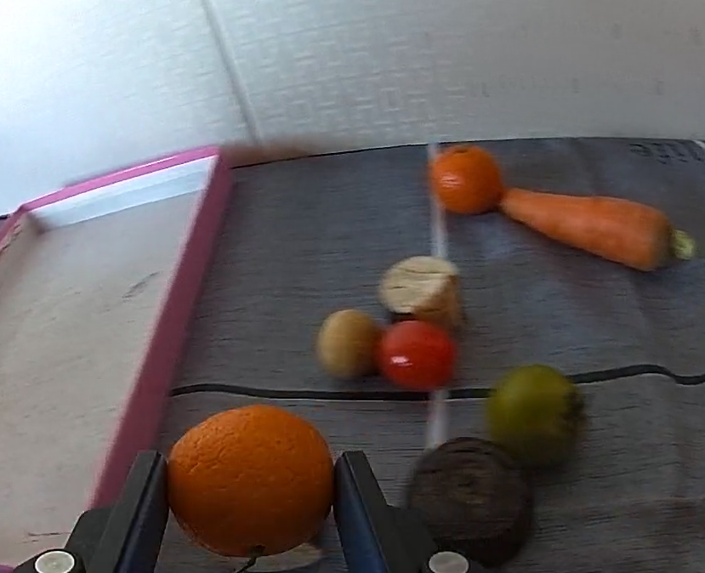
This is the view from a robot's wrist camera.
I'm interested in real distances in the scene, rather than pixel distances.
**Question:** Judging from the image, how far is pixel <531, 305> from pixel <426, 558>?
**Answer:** roughly 15.6 cm

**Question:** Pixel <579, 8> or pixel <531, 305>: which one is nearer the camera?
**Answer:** pixel <531, 305>

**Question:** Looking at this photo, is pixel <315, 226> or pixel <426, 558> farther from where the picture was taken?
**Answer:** pixel <315, 226>

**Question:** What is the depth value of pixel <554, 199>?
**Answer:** roughly 24.4 cm

